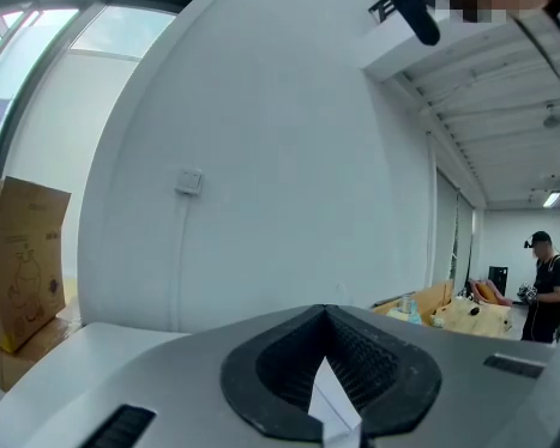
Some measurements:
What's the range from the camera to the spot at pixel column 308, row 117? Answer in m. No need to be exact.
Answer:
About 0.82 m.
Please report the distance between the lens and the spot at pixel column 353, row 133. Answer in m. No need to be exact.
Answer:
About 0.95 m.
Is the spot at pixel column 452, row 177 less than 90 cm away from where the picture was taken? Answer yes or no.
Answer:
No.
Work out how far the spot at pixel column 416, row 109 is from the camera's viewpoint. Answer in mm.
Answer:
About 1263 mm.
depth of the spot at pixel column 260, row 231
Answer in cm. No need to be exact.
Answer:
About 73 cm.
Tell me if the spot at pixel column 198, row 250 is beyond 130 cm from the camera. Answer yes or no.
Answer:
No.
